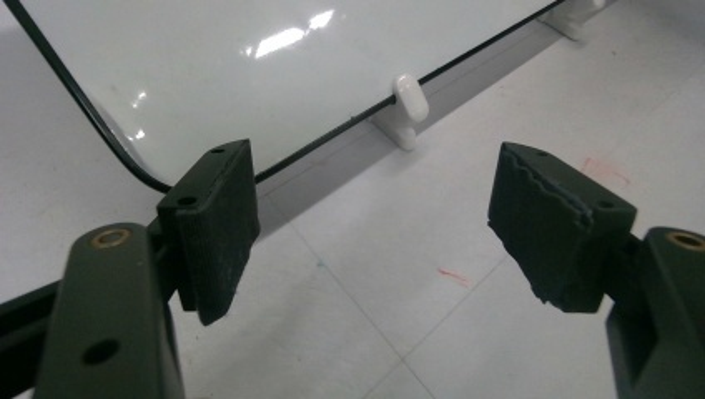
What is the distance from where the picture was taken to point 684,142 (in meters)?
0.215

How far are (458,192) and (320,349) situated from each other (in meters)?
0.099

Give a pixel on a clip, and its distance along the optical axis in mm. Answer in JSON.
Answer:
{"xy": [408, 95], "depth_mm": 163}

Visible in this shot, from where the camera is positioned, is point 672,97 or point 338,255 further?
point 672,97

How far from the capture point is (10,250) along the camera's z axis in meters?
0.145

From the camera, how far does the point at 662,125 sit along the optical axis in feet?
0.723

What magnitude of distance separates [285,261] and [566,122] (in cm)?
18.1

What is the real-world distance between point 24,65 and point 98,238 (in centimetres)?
19.3

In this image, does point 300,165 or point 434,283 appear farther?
point 300,165

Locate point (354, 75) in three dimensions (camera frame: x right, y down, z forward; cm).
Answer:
(0.1, -5.3, 15.5)

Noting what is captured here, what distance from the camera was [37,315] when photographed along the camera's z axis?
6.4cm

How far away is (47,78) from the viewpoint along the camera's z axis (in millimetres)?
192

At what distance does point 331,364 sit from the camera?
13.4cm

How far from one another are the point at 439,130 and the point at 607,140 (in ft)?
0.332

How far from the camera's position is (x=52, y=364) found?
5.0 cm

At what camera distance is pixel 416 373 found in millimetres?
136

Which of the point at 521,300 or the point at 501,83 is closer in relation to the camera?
the point at 521,300

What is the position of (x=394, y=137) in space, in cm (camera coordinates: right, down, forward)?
(2.2, -3.3, 18.8)
